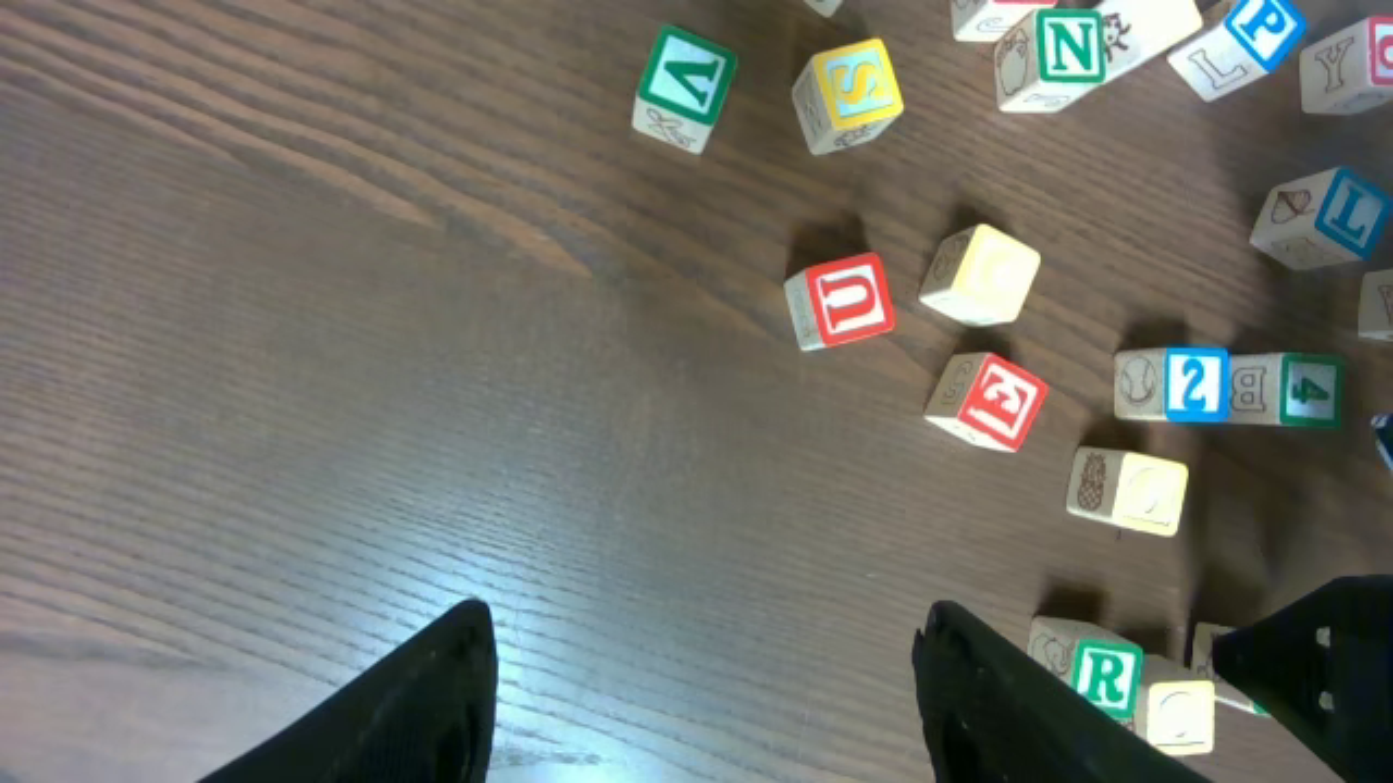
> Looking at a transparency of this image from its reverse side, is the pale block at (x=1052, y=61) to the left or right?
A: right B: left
B
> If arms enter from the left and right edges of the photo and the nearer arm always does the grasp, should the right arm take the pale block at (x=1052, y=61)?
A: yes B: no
A
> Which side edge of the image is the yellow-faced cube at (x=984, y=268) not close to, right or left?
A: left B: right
A
